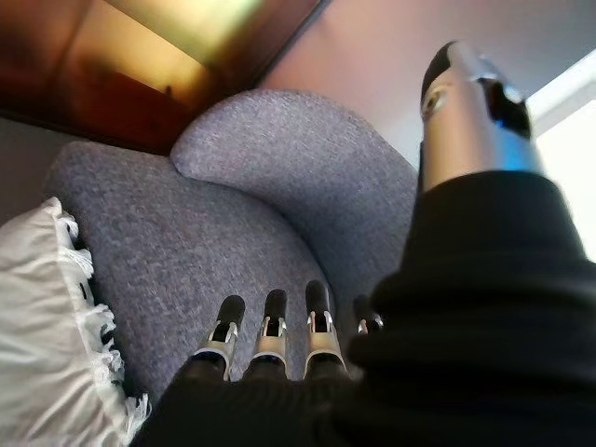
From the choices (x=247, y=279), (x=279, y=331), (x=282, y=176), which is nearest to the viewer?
(x=279, y=331)

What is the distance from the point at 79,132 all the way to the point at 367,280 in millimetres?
1123

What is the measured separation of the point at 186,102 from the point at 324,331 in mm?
1265

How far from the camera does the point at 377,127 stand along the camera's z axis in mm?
1007

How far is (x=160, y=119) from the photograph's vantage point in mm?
1169

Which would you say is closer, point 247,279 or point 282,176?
point 247,279

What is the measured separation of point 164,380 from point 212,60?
1096 millimetres

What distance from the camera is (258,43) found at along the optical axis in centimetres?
111.5

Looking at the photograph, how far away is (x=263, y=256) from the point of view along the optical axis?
0.661 m

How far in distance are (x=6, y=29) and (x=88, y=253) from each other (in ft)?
2.481

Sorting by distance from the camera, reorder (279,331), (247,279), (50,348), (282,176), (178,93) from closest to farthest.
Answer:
(279,331)
(50,348)
(247,279)
(282,176)
(178,93)

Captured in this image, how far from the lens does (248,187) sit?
790 mm

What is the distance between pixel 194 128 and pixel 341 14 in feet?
2.758

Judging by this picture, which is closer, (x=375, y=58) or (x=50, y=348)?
(x=50, y=348)

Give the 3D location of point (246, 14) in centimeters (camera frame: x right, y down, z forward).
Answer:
(-17.0, -74.4, 100.4)

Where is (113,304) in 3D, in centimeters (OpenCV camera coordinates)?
(-26.4, 11.5, 41.5)

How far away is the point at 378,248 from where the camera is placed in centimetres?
82.4

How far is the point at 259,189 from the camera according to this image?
818mm

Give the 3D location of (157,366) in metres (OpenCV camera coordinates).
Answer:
(-0.183, 0.188, 0.382)

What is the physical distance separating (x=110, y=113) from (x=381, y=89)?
3.215 ft

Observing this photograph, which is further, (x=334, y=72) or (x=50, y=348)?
(x=334, y=72)

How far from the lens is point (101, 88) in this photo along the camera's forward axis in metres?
0.963

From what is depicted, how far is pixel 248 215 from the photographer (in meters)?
0.729
